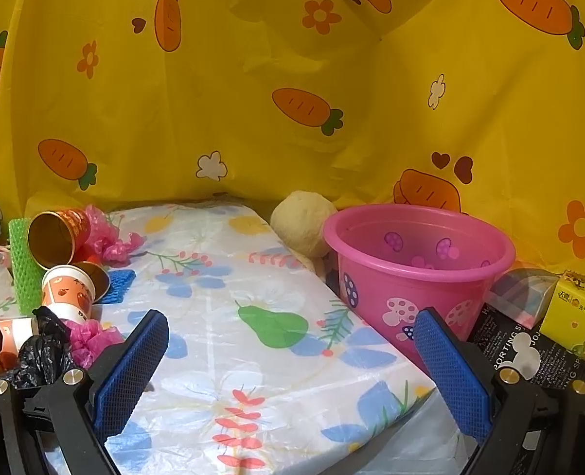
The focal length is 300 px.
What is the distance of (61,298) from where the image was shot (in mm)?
233

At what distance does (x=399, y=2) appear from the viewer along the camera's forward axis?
43.4cm

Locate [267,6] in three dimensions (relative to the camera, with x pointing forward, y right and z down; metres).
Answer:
(0.502, -0.052, -0.494)

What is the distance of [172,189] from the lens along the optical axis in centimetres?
58.1

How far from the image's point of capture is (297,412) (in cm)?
20.6

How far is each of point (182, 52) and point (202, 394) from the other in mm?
534

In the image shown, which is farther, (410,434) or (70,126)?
(70,126)

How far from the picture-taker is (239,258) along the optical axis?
44.0 cm

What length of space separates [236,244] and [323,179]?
0.331 m

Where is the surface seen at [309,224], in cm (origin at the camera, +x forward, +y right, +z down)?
(56.7, 3.2, -2.4)

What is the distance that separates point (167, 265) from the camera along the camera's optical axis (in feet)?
1.376

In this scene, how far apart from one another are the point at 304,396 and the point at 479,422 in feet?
0.612

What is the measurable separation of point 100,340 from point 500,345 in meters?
0.489

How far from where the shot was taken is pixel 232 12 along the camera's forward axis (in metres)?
0.517

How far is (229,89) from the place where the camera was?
562 mm

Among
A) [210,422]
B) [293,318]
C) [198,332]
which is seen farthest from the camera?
[293,318]

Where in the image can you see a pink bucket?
(416,263)
